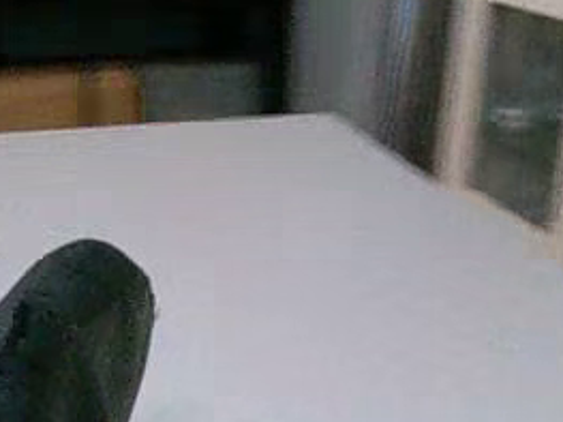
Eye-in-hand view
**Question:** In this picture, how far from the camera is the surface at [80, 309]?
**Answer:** 8.3 cm from the camera.

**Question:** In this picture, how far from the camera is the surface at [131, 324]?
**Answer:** 9.6 cm from the camera.

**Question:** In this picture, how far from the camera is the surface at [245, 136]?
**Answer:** 97.7 cm from the camera.

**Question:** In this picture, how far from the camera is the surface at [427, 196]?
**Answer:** 82.2 cm from the camera.

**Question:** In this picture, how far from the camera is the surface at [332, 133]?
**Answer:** 98.2 cm from the camera.

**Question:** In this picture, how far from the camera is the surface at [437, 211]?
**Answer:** 79.5 cm from the camera.

